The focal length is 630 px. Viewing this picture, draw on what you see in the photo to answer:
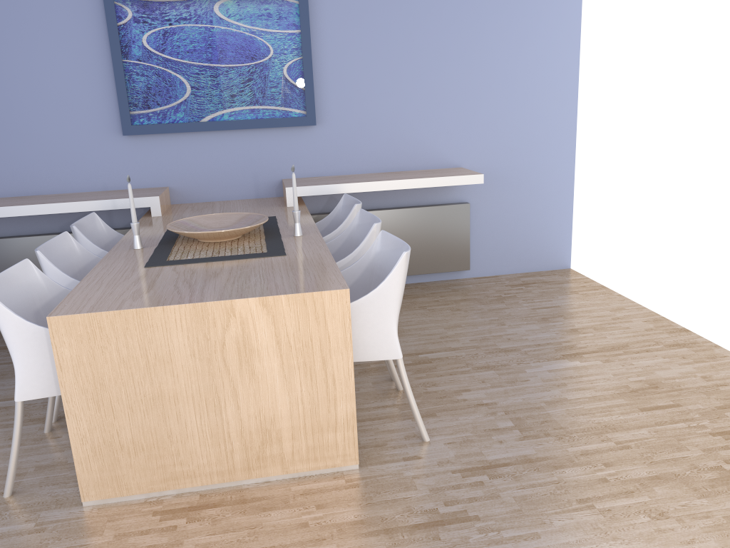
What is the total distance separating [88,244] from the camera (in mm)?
3291

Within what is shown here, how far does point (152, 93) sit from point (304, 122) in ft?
3.21

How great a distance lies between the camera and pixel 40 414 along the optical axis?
2.96m

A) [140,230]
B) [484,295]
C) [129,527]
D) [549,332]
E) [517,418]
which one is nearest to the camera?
[129,527]

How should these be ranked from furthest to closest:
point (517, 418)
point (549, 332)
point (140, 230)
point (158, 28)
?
point (158, 28) → point (549, 332) → point (140, 230) → point (517, 418)

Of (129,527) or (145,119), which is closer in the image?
(129,527)

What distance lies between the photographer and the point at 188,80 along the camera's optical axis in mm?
4060

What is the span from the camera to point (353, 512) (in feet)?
7.07

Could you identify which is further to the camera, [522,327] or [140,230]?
[522,327]

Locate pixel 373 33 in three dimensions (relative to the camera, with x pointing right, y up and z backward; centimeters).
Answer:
(6, 162, -425)

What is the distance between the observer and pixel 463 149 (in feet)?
15.0

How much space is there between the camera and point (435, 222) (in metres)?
4.58

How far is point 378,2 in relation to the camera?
4.20 m

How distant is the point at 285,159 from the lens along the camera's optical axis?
4.36 m

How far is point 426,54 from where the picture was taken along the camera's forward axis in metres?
4.34

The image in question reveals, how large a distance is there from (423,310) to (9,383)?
241 cm

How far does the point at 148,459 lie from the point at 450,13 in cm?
345

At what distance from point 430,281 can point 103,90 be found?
8.54 feet

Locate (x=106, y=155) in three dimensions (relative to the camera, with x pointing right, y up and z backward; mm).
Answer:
(-1700, 781, -4158)

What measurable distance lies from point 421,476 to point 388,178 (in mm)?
2265

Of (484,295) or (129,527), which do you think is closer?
(129,527)

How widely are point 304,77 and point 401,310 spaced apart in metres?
1.66

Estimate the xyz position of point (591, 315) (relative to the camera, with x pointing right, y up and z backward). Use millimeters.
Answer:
(1402, -254, -3917)
